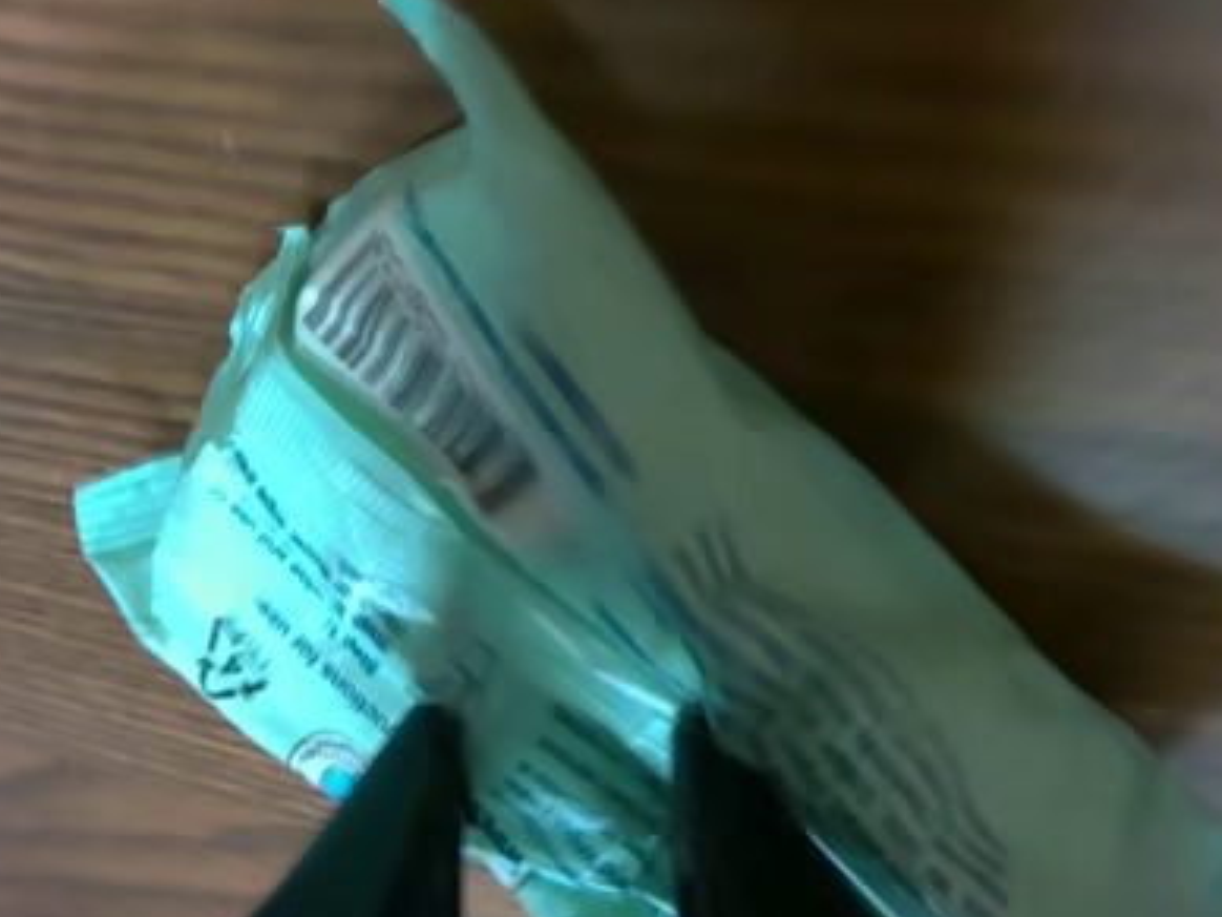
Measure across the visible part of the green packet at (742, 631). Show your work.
Actual span ~ 5.1 cm
Edges: (499, 878), (884, 488)
Span in pixels = sqrt((884 - 499)**2 + (878 - 488)**2) = 548 px
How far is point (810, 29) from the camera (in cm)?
8.3
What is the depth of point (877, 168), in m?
0.09
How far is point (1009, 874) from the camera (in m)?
0.09
